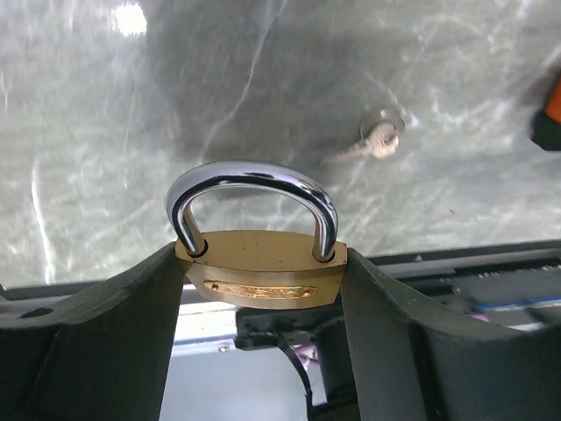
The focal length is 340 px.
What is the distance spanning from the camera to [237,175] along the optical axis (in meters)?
0.095

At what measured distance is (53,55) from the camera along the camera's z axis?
134mm

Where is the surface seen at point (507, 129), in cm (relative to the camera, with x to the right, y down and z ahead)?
(12.9, -4.7, 19.1)

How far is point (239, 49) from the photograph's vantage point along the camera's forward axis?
0.142 metres

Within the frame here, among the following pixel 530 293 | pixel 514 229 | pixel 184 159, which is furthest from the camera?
pixel 530 293

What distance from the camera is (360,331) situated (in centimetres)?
11.8

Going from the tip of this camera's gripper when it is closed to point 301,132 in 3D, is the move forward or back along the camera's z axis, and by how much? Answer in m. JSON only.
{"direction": "forward", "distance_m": 0.026}

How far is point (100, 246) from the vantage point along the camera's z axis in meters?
0.217

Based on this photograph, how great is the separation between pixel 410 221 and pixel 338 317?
0.110 m

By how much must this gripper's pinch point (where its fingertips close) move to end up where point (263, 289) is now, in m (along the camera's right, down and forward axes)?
(0.000, 0.012, -0.015)

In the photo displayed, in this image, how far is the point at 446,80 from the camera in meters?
0.164

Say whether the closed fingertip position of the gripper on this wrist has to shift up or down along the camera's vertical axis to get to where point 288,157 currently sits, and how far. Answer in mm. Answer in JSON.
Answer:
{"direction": "up", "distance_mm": 48}

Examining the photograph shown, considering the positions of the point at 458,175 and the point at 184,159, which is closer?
the point at 184,159

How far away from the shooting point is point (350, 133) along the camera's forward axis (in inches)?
7.08

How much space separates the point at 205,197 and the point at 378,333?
13.0 centimetres

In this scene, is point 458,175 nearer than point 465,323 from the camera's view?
No

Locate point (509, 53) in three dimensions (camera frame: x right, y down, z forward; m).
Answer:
(0.108, -0.074, 0.159)

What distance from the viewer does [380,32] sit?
0.473 feet

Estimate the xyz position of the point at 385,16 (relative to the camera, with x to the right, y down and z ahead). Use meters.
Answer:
(0.044, -0.081, 0.140)

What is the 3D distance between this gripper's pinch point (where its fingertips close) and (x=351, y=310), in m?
0.042

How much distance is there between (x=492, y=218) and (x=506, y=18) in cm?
14.8

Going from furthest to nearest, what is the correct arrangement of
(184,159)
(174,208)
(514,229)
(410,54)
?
(514,229), (184,159), (410,54), (174,208)

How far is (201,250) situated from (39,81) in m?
0.099

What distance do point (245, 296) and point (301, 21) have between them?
113 millimetres

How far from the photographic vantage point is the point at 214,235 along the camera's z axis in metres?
0.138

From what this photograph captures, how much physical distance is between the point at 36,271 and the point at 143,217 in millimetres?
92
